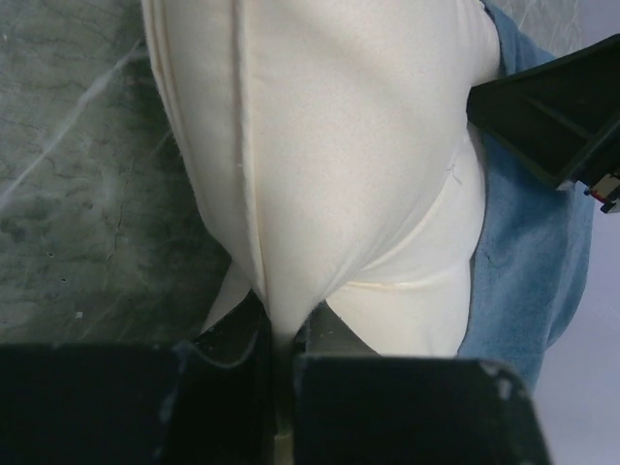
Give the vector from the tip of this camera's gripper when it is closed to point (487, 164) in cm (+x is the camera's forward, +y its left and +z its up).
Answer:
(8.2, -11.6, 6.1)

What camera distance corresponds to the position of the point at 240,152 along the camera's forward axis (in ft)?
0.306

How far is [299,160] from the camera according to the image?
0.324 ft

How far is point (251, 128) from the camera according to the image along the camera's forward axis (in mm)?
94

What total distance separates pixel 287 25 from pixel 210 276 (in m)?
0.124

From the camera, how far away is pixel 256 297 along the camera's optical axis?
112mm

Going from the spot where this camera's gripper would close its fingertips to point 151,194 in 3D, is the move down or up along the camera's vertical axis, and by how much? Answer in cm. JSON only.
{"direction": "up", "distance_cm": 3.5}

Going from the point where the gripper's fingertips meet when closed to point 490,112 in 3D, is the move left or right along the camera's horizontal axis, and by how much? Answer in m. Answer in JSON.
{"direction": "right", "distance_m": 0.103}

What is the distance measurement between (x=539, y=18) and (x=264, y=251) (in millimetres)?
575

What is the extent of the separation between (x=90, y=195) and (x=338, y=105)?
0.098 m

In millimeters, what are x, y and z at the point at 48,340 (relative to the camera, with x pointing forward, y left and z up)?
(138, 96, -39)

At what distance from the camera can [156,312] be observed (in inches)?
6.63

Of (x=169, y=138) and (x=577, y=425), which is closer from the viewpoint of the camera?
(x=169, y=138)

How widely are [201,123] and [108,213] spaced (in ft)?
0.249

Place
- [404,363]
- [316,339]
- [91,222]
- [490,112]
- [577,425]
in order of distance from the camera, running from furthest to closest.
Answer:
[577,425]
[490,112]
[91,222]
[316,339]
[404,363]

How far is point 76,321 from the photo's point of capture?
144 mm

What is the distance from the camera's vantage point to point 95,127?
137mm

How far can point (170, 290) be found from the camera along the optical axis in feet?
0.562

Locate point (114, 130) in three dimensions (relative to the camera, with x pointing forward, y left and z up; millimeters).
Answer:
(142, 73, 40)

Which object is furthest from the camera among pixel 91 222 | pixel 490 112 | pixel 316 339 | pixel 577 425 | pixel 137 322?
pixel 577 425

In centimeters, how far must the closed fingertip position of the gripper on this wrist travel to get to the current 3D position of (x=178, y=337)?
7.0

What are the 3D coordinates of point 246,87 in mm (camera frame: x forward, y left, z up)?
(92, 15, 36)

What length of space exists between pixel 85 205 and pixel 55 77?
0.146 ft

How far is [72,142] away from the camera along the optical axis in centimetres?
13.3

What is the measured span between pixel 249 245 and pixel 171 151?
8.7 cm

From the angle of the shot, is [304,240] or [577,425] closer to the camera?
[304,240]
